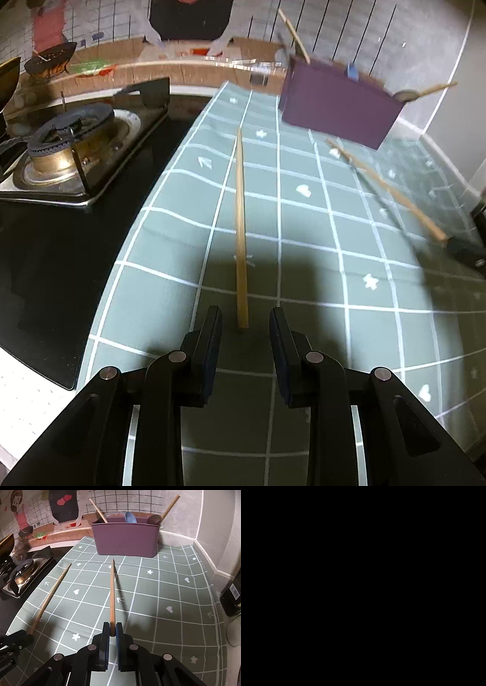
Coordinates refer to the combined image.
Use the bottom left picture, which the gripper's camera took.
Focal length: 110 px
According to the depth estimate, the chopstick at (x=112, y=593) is 17.5cm from the camera.
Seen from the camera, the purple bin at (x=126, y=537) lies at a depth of 28.2cm.
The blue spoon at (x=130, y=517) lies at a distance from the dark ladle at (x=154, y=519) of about 9.7cm.
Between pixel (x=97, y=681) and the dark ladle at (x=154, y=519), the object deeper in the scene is the dark ladle at (x=154, y=519).
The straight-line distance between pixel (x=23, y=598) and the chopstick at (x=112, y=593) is 26.1cm.
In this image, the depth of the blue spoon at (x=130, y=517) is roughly 29.0cm.
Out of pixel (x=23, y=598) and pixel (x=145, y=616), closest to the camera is pixel (x=145, y=616).
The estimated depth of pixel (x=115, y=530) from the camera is 26.7cm.
